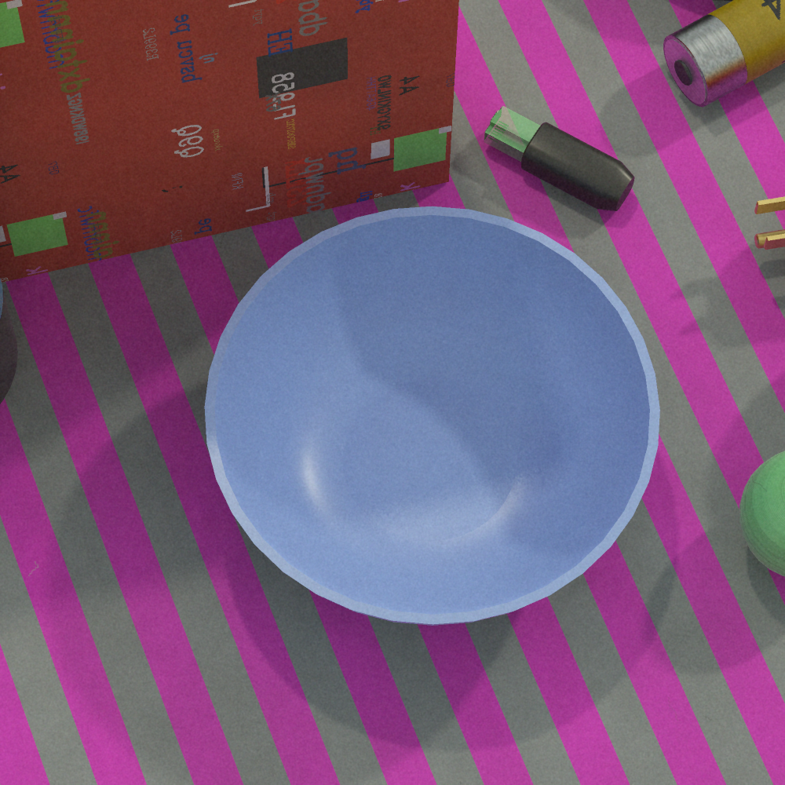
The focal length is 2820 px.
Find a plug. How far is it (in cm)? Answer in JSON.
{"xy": [561, 159], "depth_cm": 90.4}
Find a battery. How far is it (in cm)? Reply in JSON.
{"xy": [726, 49], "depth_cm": 90.8}
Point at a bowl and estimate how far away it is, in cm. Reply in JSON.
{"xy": [432, 415], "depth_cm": 87.8}
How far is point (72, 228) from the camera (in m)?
0.878
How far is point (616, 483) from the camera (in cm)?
84.4
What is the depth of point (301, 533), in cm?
85.0
